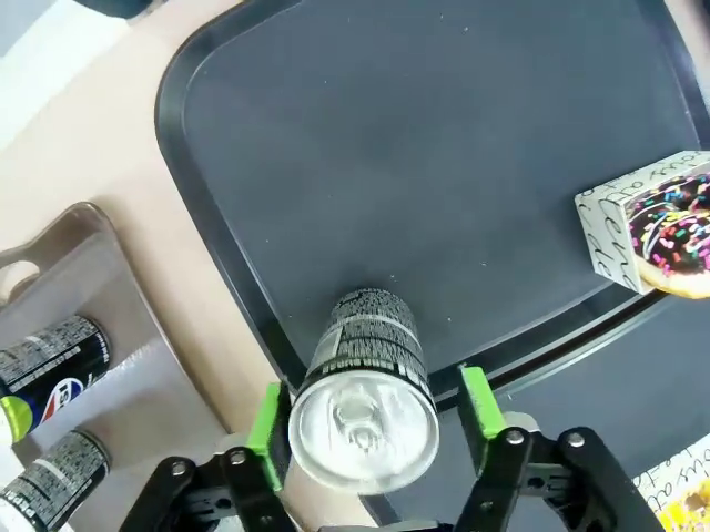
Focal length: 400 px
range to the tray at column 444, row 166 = 21.9cm.
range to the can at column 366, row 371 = 12.8cm.
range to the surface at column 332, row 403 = 12.9cm.
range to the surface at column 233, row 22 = 20.2cm.
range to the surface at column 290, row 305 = 24.3cm.
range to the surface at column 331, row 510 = 28.6cm.
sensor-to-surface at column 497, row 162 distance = 21.6cm.
